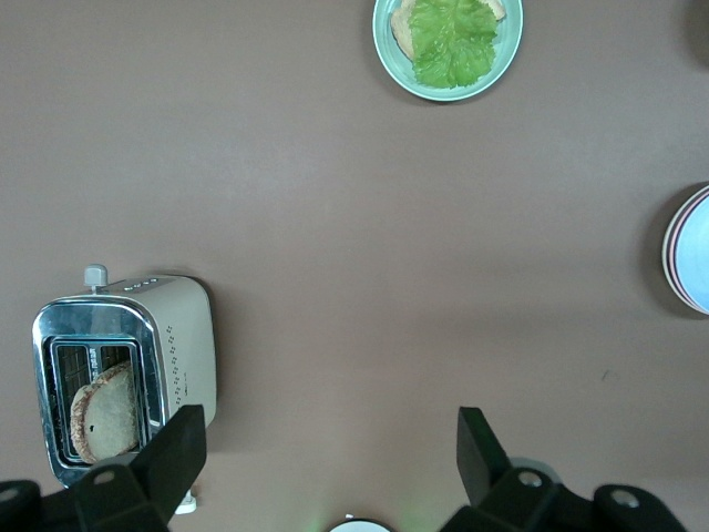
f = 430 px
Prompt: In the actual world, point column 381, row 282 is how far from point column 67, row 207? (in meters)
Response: 0.482 m

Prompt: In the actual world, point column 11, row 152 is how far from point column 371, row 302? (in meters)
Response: 0.573 m

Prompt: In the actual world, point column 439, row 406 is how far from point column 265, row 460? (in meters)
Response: 0.291 m

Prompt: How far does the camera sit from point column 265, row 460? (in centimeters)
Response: 68.4 cm

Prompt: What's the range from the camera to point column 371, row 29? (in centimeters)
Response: 58.2 cm

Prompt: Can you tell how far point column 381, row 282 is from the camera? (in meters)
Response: 0.634 m

